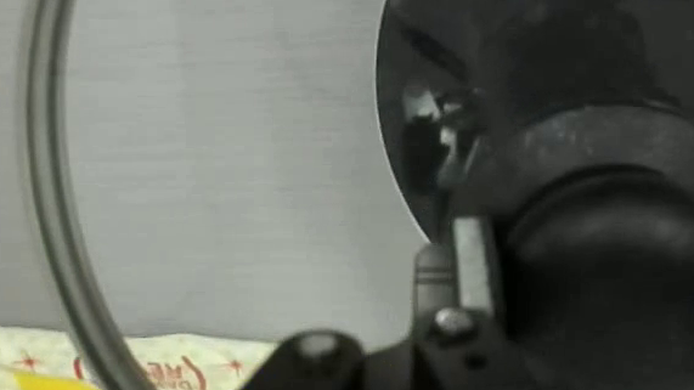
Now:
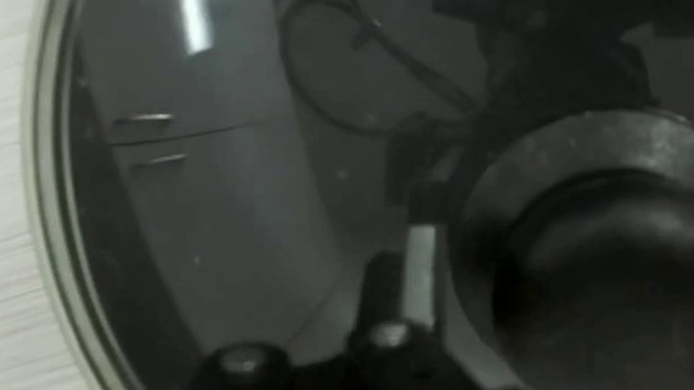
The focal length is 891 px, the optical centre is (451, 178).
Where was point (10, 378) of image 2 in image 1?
[288, 125]
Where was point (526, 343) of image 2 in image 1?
moved
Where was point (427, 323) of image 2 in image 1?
on the gripper
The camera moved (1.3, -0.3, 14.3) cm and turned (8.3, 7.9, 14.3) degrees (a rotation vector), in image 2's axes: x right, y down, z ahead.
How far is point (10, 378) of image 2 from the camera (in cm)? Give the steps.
Match in image 1: (288, 125)
Lens distortion: small
With the camera's turn undone = (288, 125) rotated by (-8.3, -7.9, -14.3) degrees = (165, 313)
Parallax in x = 165 - 10 = 155 px
Pixels from centre = 165 - 451 = -286 px
Depth = (focal length * move right - pixels from centre * move ahead) / parallax = (891 * 1.3 - (-286) * 14.3) / 155 = (1158.3 - (-4089.8)) / 155 = 5248.1 / 155 = 33.9 cm
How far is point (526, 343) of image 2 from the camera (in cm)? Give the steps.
Match in image 1: it moved, so can't triangulate
Estimated depth ~ 15.1 cm
